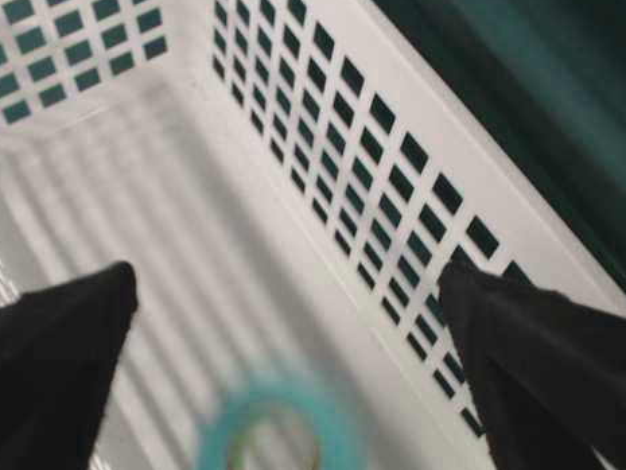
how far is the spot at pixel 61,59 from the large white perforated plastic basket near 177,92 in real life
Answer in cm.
5.6 cm
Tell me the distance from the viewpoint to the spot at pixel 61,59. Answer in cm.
33.6 cm
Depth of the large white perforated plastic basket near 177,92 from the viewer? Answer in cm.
37.5 cm
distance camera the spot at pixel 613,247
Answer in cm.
34.3 cm
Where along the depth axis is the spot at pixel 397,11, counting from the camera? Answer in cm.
39.4 cm
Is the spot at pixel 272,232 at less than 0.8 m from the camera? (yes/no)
yes
